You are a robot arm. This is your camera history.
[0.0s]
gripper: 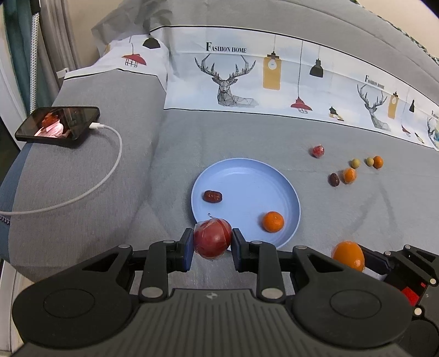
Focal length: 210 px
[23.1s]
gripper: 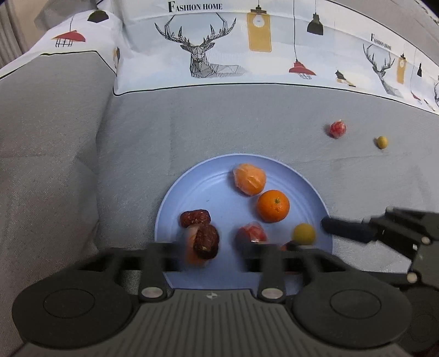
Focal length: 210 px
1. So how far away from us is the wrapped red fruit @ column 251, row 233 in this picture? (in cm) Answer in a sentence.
The wrapped red fruit @ column 251, row 233 has a depth from the camera of 19.7 centimetres.
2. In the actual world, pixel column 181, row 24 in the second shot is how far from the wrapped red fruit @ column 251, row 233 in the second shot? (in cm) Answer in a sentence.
The actual distance between pixel column 181, row 24 in the second shot and the wrapped red fruit @ column 251, row 233 in the second shot is close to 45.6 centimetres.
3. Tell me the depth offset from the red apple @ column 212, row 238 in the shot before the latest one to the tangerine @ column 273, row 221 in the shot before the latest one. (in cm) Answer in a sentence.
The depth gap between the red apple @ column 212, row 238 in the shot before the latest one and the farther tangerine @ column 273, row 221 in the shot before the latest one is 18.9 centimetres.
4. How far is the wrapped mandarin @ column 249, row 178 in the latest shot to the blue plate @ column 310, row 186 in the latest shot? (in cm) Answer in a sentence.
Taking depth into account, the wrapped mandarin @ column 249, row 178 in the latest shot and the blue plate @ column 310, row 186 in the latest shot are 7.7 centimetres apart.
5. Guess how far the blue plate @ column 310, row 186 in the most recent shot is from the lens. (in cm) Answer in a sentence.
Seen from the camera, the blue plate @ column 310, row 186 in the most recent shot lies at a depth of 22.9 centimetres.
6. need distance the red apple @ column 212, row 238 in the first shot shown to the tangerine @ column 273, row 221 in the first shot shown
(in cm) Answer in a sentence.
The actual distance between the red apple @ column 212, row 238 in the first shot shown and the tangerine @ column 273, row 221 in the first shot shown is close to 21.4 centimetres.
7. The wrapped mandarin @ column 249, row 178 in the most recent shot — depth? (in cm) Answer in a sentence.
Along the camera's viewing axis, the wrapped mandarin @ column 249, row 178 in the most recent shot is 22.9 centimetres out.
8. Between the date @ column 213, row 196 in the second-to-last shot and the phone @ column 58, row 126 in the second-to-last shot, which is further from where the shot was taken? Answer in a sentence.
Of the phone @ column 58, row 126 in the second-to-last shot and the date @ column 213, row 196 in the second-to-last shot, the more distant from the viewpoint is the date.
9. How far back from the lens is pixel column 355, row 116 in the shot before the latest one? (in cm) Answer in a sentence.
The depth at pixel column 355, row 116 in the shot before the latest one is 59.4 centimetres.
